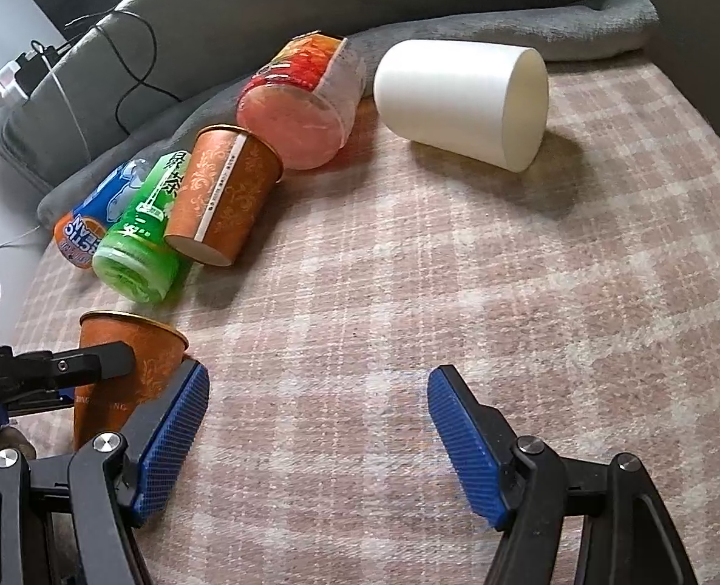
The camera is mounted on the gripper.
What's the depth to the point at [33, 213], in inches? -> Its depth is about 18.3 inches.
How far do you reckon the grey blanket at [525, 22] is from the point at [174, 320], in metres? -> 0.357 metres
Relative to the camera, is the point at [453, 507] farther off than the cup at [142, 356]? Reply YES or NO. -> NO
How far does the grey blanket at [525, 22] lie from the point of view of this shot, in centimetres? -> Roughly 21.7 centimetres.
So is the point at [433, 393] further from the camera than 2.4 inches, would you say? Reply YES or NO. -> YES
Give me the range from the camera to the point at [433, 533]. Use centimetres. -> About 12.8 centimetres from the camera.
